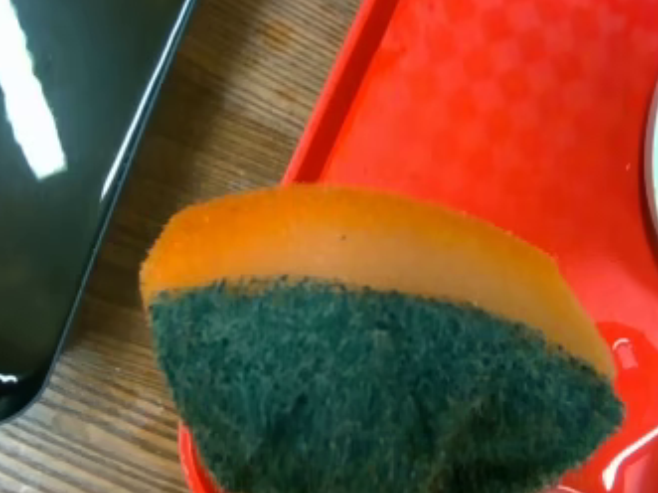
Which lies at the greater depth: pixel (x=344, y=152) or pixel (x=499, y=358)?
pixel (x=344, y=152)
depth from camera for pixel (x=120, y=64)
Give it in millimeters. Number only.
244
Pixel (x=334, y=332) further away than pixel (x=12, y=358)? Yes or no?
No.
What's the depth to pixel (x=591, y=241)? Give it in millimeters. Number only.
274
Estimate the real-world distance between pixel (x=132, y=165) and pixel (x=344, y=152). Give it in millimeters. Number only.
81
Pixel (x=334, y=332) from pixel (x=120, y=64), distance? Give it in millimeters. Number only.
210
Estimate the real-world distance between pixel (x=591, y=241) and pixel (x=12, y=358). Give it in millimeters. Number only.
237
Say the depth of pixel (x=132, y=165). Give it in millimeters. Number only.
241
